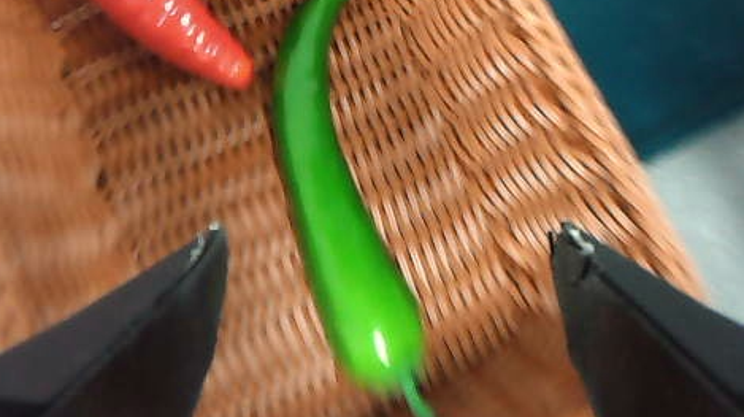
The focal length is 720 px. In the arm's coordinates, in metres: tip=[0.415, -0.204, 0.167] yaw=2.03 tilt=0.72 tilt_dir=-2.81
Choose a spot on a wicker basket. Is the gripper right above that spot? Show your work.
Wicker basket: at (508, 87)
Spot straight below the gripper: (358, 301)
Error right in the image ≈ 0.052 m
Error up in the image ≈ 0.074 m
Image right, in the arm's axes = (cos(yaw), sin(yaw)) = (cos(2.03), sin(2.03)) = (-0.443, 0.896)
Image up, in the arm's axes = (-sin(yaw), cos(yaw)) = (-0.896, -0.443)
Move = error right * image right + error up * image up = 0.052 * (-0.443, 0.896) + 0.074 * (-0.896, -0.443) = (-0.089, 0.014) m
Goal = tip + move = (0.415, -0.204) + (-0.089, 0.014) = (0.326, -0.190) m
Length of the move = sqrt((-0.089)^2 + 0.014^2) = 0.090 m
Lined up (within 0.02 m)? 0.090 >= 0.02, so no
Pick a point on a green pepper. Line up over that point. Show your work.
Green pepper: at (335, 216)
Spot straight below the gripper: (358, 301)
Error right in the image ≈ -0.008 m
Error up in the image ≈ 0.027 m
Image right, in the arm's axes = (cos(yaw), sin(yaw)) = (cos(2.03), sin(2.03)) = (-0.443, 0.896)
Image up, in the arm's axes = (-sin(yaw), cos(yaw)) = (-0.896, -0.443)
Move = error right * image right + error up * image up = -0.008 * (-0.443, 0.896) + 0.027 * (-0.896, -0.443) = (-0.021, -0.019) m
Goal = tip + move = (0.415, -0.204) + (-0.021, -0.019) = (0.394, -0.223) m
Length of the move = sqrt((-0.021)^2 + (-0.019)^2) = 0.028 m
Lined up before the move (within 0.02 m)? 0.028 >= 0.02, so no
